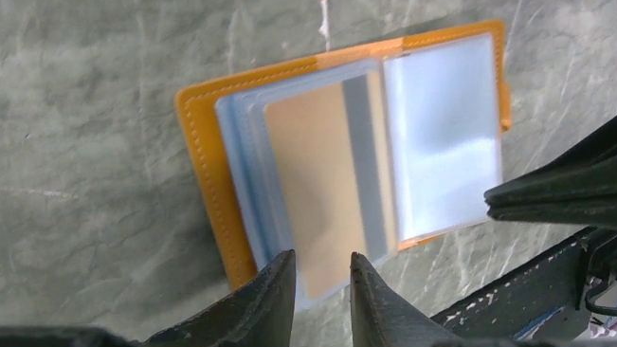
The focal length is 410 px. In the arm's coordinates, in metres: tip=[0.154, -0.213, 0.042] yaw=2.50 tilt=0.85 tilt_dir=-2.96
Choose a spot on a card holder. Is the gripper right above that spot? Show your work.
Card holder: pixel (232, 159)
Going straight down, the gripper lands at: (294, 244)
Offset right in the picture ≈ -0.023 m
Offset up in the picture ≈ 0.036 m
Picture right, in the arm's axes = (cos(yaw), sin(yaw)) = (cos(2.50), sin(2.50)) = (-0.801, 0.598)
Picture up, in the arm's axes = (-sin(yaw), cos(yaw)) = (-0.598, -0.801)
Move = offset right · picture right + offset up · picture up = -0.023 · (-0.801, 0.598) + 0.036 · (-0.598, -0.801) = (-0.003, -0.043) m
Target = tip + move = (0.154, -0.213) + (-0.003, -0.043) = (0.151, -0.256) m
Distance to move = √((-0.003)² + (-0.043)²) = 0.043 m
Lined up (within 0.02 m)? 0.043 ≥ 0.02, so no
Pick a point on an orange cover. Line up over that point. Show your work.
Orange cover: pixel (196, 98)
Going straight down, the gripper lands at: (294, 244)
Offset right in the picture ≈ -0.033 m
Offset up in the picture ≈ 0.056 m
Picture right, in the arm's axes = (cos(yaw), sin(yaw)) = (cos(2.50), sin(2.50)) = (-0.801, 0.598)
Picture up, in the arm's axes = (-sin(yaw), cos(yaw)) = (-0.598, -0.801)
Move = offset right · picture right + offset up · picture up = -0.033 · (-0.801, 0.598) + 0.056 · (-0.598, -0.801) = (-0.007, -0.065) m
Target = tip + move = (0.154, -0.213) + (-0.007, -0.065) = (0.147, -0.278) m
Distance to move = √((-0.007)² + (-0.065)²) = 0.065 m
Lined up before the move (within 0.02 m)? 0.065 ≥ 0.02, so no
